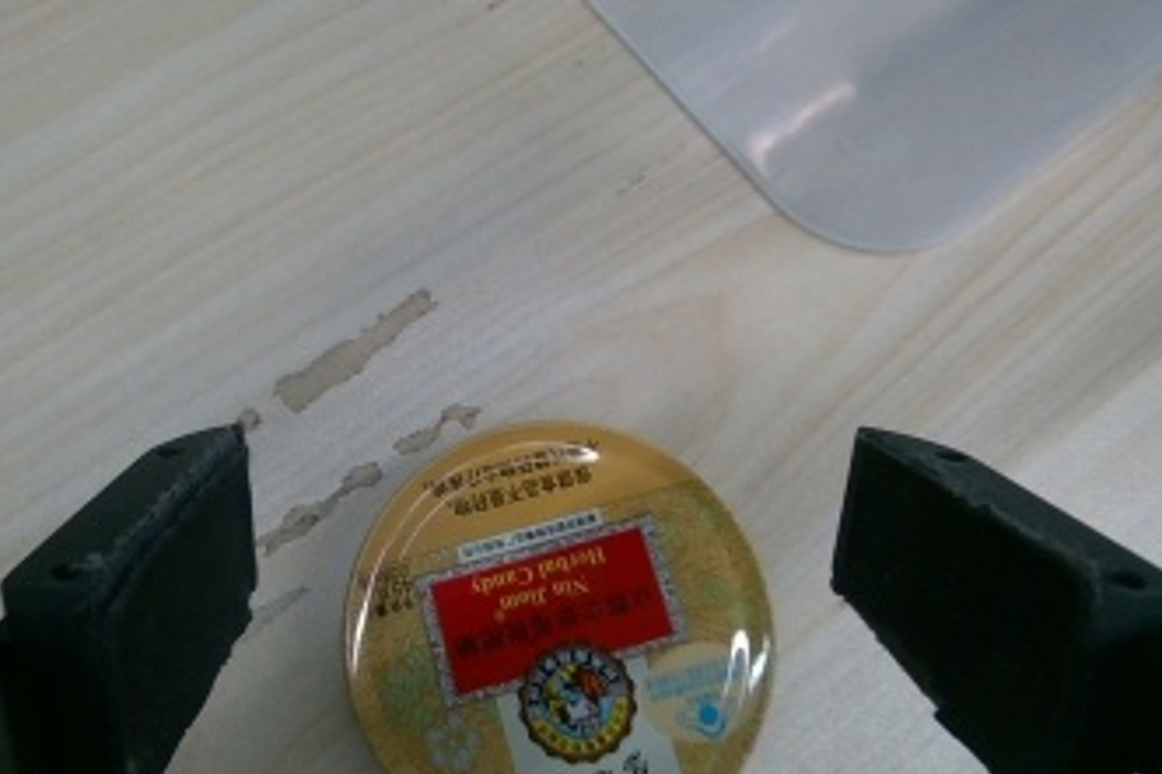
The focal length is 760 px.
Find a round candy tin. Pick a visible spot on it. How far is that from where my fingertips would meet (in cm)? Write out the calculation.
Where the fingertips would meet: at (544, 471), depth ≈ 11.4 cm
Round candy tin: at (558, 639), depth ≈ 12.2 cm
Ahead = object depth - fingertip depth = 12.2 - 11.4 = 0.8 cm
Right of the fingertips ≈ 0.3 cm
Down from the fingertips ≈ 2.8 cm
Total distance = √(ahead² + right² + down²) = √(0.8² + 0.3² + 2.8²) = 2.9 cm
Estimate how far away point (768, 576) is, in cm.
14.7
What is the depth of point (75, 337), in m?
0.162
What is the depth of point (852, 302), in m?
0.163
